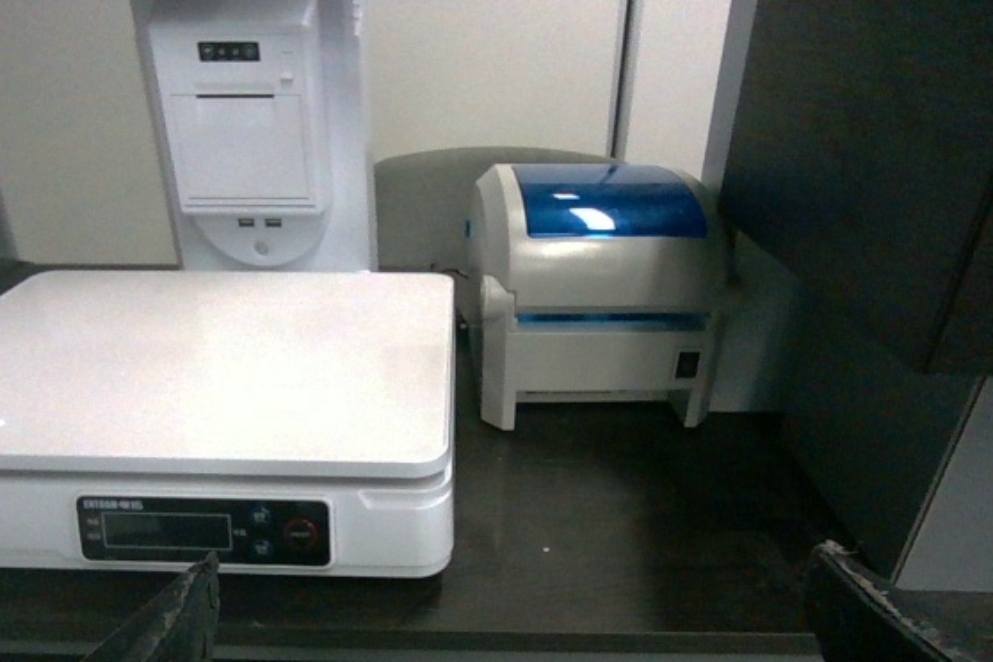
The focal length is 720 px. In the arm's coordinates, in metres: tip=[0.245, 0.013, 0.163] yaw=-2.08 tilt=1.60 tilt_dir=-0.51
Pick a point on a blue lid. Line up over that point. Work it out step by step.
Blue lid: pixel (591, 216)
Spot straight below the gripper: below the image
Error right in the image ~ 0.092 m
Error up in the image ~ 0.419 m
Image right, in the arm's axes = (cos(yaw), sin(yaw)) = (cos(-2.08), sin(-2.08)) = (-0.487, -0.873)
Image up, in the arm's axes = (-sin(yaw), cos(yaw)) = (0.873, -0.487)
Move = error right * image right + error up * image up = 0.092 * (-0.487, -0.873) + 0.419 * (0.873, -0.487) = (0.321, -0.284) m
New position = tip + move = (0.245, 0.013) + (0.321, -0.284) = (0.566, -0.271) m
Distance to move = sqrt(0.321**2 + (-0.284)**2) = 0.429 m
Lined up already (within 0.02 m)? 0.429 >= 0.02, so no
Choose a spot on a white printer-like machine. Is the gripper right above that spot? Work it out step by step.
White printer-like machine: pixel (598, 260)
Spot straight below the gripper: below the image
Error right in the image ~ 0.096 m
Error up in the image ~ 0.398 m
Image right, in the arm's axes = (cos(yaw), sin(yaw)) = (cos(-2.08), sin(-2.08)) = (-0.487, -0.873)
Image up, in the arm's axes = (-sin(yaw), cos(yaw)) = (0.873, -0.487)
Move = error right * image right + error up * image up = 0.096 * (-0.487, -0.873) + 0.398 * (0.873, -0.487) = (0.301, -0.278) m
New position = tip + move = (0.245, 0.013) + (0.301, -0.278) = (0.546, -0.265) m
Distance to move = sqrt(0.301**2 + (-0.278)**2) = 0.410 m
Lined up (within 0.02 m)? 0.410 >= 0.02, so no
